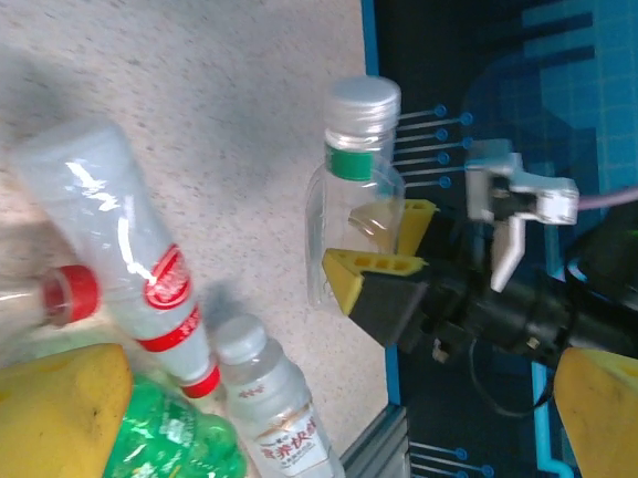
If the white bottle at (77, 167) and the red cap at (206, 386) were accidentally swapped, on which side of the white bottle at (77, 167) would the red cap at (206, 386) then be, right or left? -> Left
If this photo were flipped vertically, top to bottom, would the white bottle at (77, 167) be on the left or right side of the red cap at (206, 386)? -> Left
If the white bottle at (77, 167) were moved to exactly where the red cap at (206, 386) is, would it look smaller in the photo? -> Yes
